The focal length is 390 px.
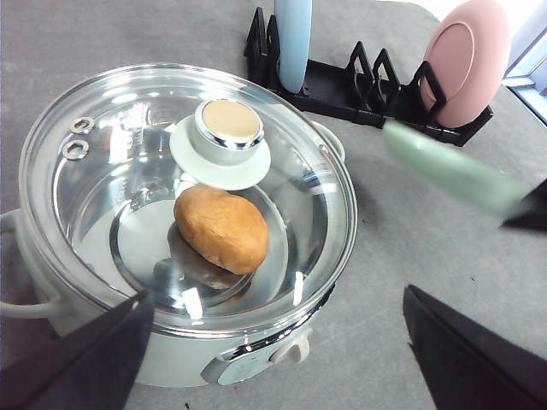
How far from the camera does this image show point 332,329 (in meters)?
0.412

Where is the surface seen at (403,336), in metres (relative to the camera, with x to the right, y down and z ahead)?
(0.134, 0.148, 0.437)

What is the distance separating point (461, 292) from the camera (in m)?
0.504

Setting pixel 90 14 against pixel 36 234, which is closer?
pixel 36 234

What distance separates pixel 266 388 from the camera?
355mm

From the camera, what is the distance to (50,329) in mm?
325

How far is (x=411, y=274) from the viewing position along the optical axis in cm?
49.3

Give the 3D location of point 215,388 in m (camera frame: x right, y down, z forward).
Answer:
(-0.060, 0.161, 0.340)

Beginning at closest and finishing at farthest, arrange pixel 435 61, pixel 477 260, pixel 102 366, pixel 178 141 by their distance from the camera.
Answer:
pixel 102 366 → pixel 178 141 → pixel 477 260 → pixel 435 61

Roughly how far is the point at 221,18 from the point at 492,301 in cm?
62.8

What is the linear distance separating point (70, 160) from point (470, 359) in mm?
288

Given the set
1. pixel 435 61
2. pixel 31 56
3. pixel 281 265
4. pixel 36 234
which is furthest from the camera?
pixel 435 61

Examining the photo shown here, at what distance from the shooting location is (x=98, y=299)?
0.217m

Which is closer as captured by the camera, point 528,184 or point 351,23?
point 528,184

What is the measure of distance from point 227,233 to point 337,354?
0.182 m

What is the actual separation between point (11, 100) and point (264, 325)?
0.409 meters

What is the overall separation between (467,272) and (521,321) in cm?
8.8

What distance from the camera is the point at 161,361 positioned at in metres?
0.249

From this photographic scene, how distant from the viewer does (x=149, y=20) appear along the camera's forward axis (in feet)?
2.041

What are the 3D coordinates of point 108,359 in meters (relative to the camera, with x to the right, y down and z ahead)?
(-0.043, 0.038, 0.096)

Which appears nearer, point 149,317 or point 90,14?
point 149,317

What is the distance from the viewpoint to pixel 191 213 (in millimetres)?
322

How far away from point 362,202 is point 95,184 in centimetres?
34.5
